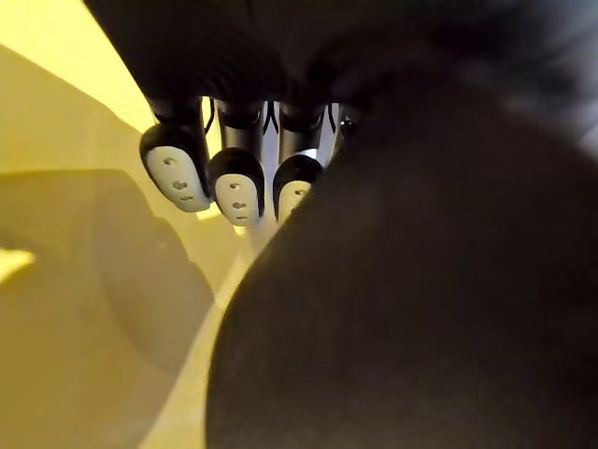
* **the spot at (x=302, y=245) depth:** 6.8 cm.
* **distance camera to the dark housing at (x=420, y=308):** 5.0 cm.
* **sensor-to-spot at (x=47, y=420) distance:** 13.4 cm.
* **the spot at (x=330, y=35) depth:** 5.2 cm.
